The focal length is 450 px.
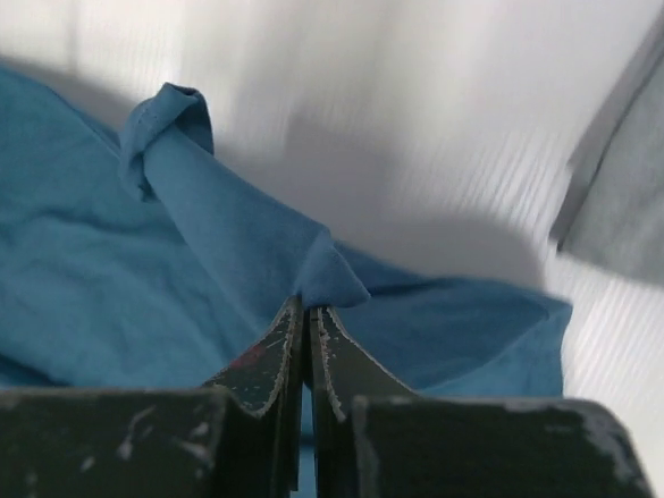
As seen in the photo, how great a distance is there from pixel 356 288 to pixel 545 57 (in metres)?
0.17

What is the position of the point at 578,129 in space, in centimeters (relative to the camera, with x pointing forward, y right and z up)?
(22.9, 12.6, 6.1)

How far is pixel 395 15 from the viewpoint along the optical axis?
0.755 feet

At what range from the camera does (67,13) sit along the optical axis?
267 millimetres

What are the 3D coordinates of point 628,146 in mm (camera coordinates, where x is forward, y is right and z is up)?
(212, 140, 48)

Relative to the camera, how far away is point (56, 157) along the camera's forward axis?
0.30 meters

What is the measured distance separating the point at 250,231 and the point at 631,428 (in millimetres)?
267

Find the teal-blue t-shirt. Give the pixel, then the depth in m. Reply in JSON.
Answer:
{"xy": [229, 229], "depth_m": 0.160}

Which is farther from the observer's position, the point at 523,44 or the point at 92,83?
the point at 92,83

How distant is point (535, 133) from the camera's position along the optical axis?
23.4 cm

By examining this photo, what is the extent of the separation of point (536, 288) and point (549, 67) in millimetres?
120

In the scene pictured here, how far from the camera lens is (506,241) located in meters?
0.25

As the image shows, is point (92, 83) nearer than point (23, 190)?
Yes

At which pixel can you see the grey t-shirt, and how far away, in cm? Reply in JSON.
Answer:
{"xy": [638, 208], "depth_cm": 21.8}

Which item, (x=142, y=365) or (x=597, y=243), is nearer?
(x=597, y=243)

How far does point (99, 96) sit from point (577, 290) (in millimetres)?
315

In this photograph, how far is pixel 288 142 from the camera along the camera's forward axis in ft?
0.86

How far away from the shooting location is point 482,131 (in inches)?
9.41

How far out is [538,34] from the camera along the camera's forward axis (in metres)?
0.22
